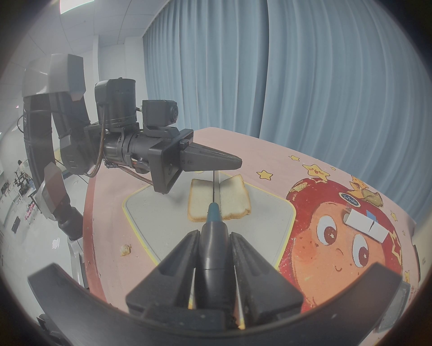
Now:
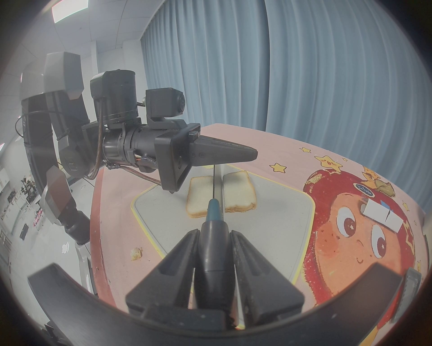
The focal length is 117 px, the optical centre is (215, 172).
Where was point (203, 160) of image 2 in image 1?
[192, 167]
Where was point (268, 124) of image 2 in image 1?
[263, 129]
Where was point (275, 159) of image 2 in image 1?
[263, 166]
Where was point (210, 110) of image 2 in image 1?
[206, 112]
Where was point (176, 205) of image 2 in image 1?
[164, 206]
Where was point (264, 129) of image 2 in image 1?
[257, 134]
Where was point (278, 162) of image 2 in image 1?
[265, 169]
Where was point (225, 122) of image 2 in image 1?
[220, 125]
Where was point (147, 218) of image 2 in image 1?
[137, 218]
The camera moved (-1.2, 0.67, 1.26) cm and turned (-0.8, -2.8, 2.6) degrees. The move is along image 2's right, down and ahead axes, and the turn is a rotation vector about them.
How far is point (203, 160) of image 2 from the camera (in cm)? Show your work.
Match in image 1: (192, 167)
Lens distortion: small
With the camera's turn undone = (192, 167) rotated by (0.8, 2.8, -2.6) degrees = (198, 166)
Shift in y = 166 - 160 = 6 px, too small to triangulate
Depth ≈ 12.6 cm
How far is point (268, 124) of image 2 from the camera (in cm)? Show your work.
Match in image 1: (263, 129)
Lens distortion: too large to triangulate
Depth ≈ 80.4 cm
